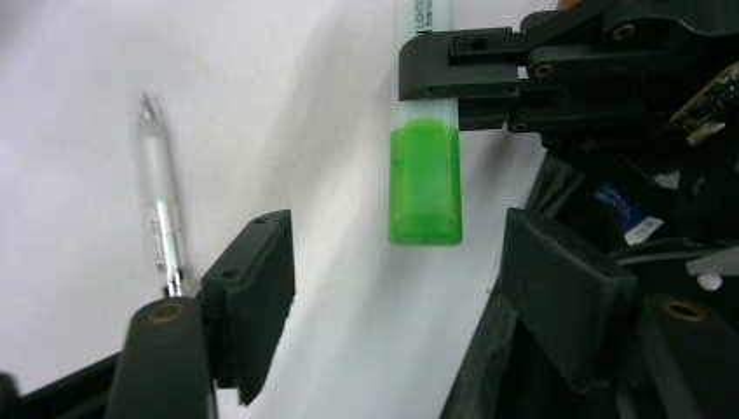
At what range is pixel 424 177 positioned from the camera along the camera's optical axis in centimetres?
13.6

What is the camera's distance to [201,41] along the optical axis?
0.191 metres

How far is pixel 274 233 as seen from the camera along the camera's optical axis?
0.299 feet

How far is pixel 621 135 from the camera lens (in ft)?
0.479

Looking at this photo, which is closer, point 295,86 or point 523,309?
point 523,309

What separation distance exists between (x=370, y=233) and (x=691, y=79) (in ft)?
0.446

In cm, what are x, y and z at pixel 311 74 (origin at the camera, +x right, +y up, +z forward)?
(-3.1, 7.2, 20.1)

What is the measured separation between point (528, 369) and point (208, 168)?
7.75 inches

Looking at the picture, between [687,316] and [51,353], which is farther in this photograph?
[51,353]

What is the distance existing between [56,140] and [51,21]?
0.058m

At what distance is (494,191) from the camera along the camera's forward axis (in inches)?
8.44

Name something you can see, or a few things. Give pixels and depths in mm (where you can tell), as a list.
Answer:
- clear pen [162, 210]
- green cap [424, 187]: 136 mm

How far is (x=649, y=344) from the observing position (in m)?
0.059

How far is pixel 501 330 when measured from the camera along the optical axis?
0.203m

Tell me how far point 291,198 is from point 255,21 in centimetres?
9.6

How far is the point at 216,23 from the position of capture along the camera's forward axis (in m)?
0.194

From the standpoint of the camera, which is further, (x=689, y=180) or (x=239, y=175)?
(x=239, y=175)

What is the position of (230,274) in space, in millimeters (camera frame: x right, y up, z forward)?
(-27, -13, 73)
